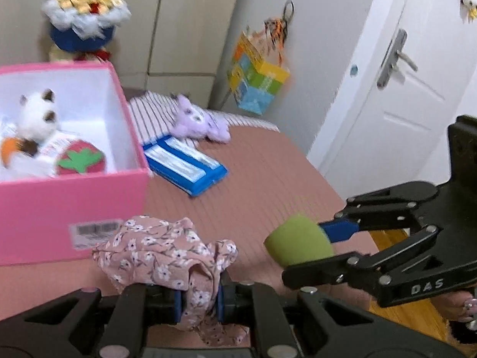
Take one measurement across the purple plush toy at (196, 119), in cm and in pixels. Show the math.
Real span: about 9.6 cm
Edge pixels: (175, 115), (228, 127)
Span in the image = sqrt((228 - 175)^2 + (127 - 115)^2) = 54 px
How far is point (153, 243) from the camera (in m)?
0.122
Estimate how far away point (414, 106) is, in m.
0.854
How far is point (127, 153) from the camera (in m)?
0.298
